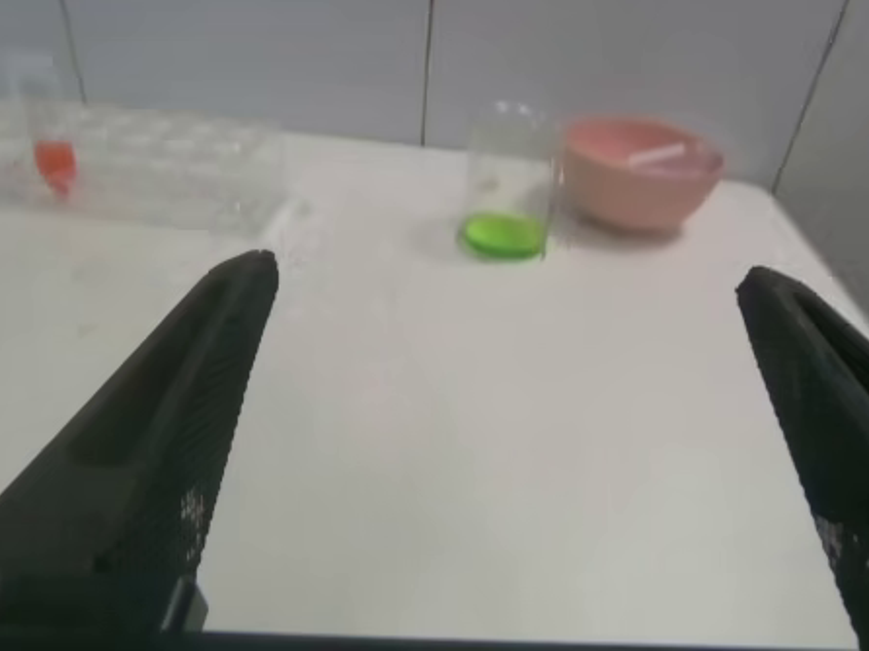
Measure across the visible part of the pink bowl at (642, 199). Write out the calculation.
Actual size ≈ 12.6 cm
Opposite edges: (564, 169), (718, 180)
Size in pixels = √((718 - 564)² + (180 - 169)²) = 154 px
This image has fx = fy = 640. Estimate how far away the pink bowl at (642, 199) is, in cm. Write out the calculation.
Depth = focal length × actual size / size in pixels = 640 × 12.6 / 154 = 52.4 cm
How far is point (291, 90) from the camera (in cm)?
70.6
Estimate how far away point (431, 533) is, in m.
0.297
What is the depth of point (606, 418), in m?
0.371
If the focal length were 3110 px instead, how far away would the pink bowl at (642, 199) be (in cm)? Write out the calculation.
Depth = focal length × actual size / size in pixels = 3110 × 12.6 / 154 = 254.5 cm
